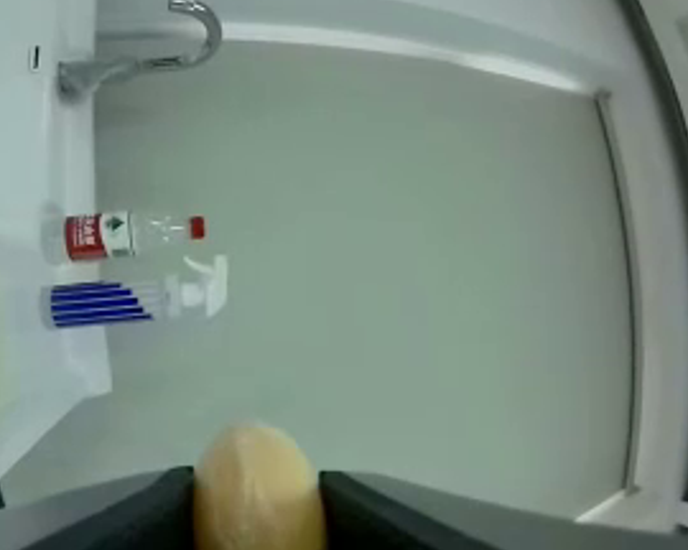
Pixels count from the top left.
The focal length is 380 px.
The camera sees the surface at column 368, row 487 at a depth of 3 inches.
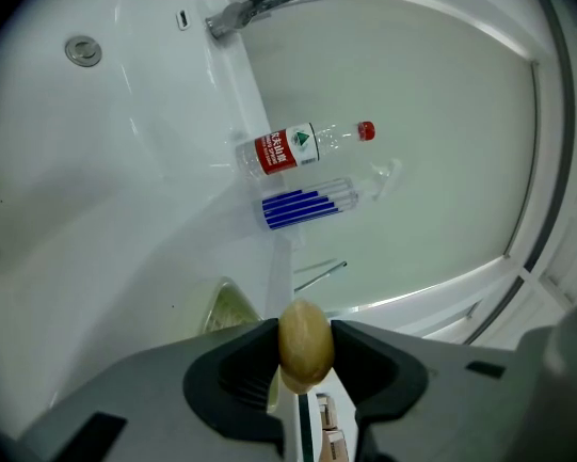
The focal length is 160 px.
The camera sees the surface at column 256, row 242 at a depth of 9 inches.
